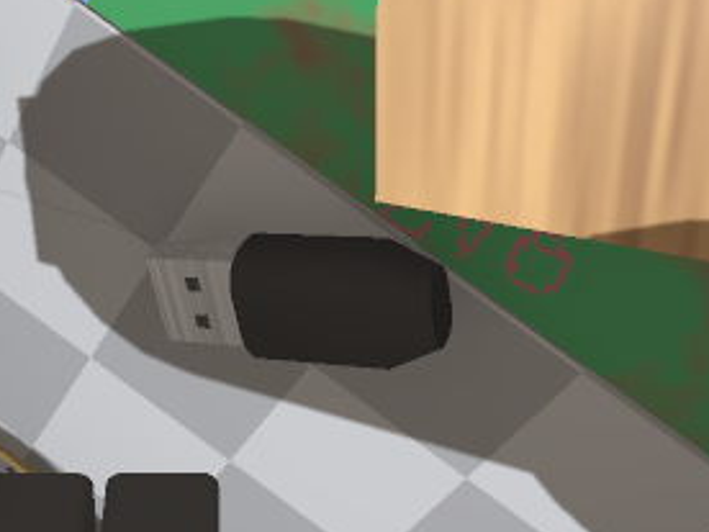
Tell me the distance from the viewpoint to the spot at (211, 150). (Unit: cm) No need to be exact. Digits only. 15
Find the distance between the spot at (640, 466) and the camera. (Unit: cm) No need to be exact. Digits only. 15
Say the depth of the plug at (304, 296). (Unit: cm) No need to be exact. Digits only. 14
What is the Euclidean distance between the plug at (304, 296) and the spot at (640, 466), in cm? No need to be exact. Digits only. 4
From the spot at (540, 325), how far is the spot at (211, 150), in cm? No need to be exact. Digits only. 4
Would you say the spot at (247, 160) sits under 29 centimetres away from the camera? Yes.
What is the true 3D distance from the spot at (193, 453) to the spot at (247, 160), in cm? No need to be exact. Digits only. 5
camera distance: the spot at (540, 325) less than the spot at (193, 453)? Yes.
